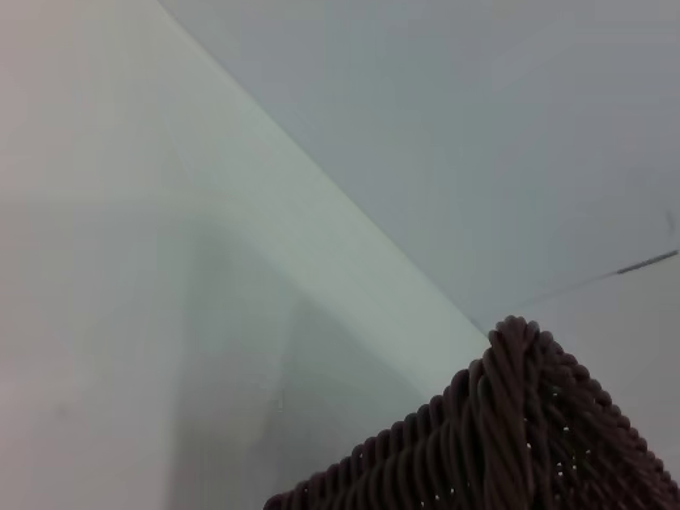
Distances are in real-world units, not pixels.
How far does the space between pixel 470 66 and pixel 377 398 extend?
18.3 cm

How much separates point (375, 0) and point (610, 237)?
8.79 inches

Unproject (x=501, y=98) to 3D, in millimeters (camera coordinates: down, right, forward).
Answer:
(-85, 87, 436)

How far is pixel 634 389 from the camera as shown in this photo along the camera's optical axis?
2.088 feet

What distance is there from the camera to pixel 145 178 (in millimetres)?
330

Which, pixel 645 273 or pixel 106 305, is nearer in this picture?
pixel 106 305

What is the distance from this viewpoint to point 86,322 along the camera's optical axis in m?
0.270

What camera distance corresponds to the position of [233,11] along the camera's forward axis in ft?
1.309

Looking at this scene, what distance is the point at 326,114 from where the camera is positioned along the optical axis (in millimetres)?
449

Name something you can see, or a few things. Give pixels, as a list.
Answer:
- basket (521, 460)

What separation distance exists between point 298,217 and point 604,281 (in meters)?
0.229

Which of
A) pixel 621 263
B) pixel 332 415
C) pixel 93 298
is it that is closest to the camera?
pixel 93 298

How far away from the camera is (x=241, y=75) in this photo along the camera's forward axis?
43.0 cm

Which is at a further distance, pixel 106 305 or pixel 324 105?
pixel 324 105

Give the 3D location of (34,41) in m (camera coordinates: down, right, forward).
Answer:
(-0.082, -0.118, 0.306)

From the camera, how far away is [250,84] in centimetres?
43.5

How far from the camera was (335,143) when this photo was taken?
0.466m

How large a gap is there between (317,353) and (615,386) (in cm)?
33.9
